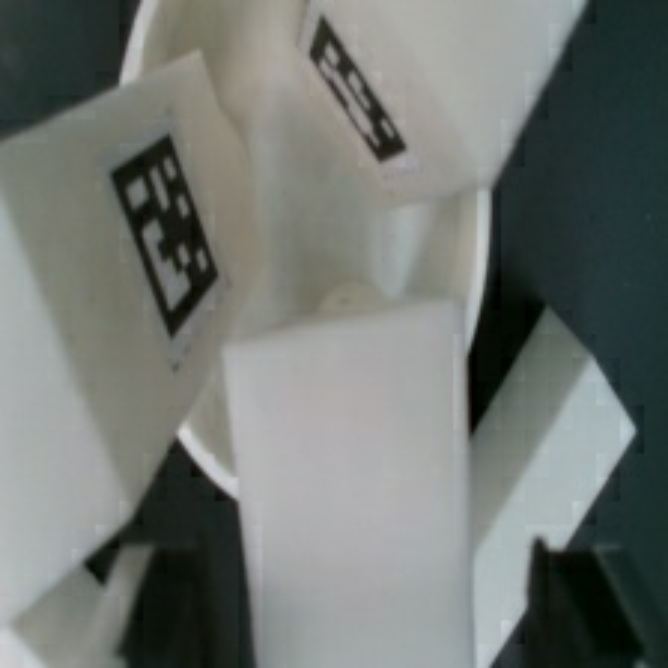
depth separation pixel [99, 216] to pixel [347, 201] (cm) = 6.8
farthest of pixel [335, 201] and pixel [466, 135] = pixel [335, 201]
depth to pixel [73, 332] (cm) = 7.1
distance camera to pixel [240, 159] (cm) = 13.7
